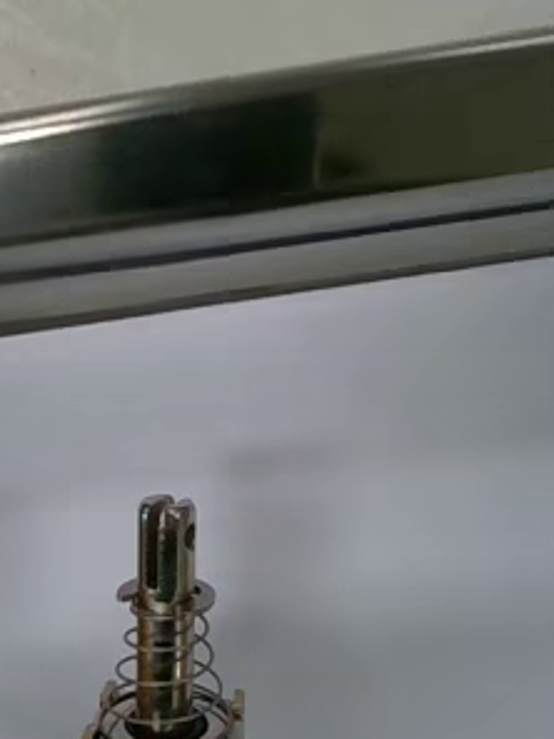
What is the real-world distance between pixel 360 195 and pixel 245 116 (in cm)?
1.2

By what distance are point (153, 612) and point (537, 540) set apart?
55 millimetres

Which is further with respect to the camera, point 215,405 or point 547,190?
point 215,405

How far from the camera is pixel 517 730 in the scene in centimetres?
13.6

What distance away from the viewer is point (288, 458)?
125mm

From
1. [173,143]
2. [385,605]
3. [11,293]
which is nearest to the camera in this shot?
[173,143]

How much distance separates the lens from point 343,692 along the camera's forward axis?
0.133 metres

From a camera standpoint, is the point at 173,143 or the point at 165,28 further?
the point at 165,28

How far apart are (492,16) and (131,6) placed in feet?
0.138

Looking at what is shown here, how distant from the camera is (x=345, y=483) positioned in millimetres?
126

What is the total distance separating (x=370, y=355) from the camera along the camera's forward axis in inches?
4.83

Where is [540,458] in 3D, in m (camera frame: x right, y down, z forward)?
(0.033, 0.011, 0.127)

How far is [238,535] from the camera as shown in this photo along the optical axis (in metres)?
0.127

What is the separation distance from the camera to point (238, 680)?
131 mm

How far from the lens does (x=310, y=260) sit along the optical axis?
11.7cm

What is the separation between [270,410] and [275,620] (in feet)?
0.093

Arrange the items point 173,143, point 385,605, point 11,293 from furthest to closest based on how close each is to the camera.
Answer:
point 385,605 > point 11,293 > point 173,143

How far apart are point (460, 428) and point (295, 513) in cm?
2.3

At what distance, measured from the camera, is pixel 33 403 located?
12.0cm

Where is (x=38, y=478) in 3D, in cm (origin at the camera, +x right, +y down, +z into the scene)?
(-3.0, 1.4, 12.3)

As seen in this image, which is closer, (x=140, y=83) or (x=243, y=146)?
(x=243, y=146)

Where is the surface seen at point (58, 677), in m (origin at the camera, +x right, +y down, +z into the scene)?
(-0.029, 0.041, 0.129)
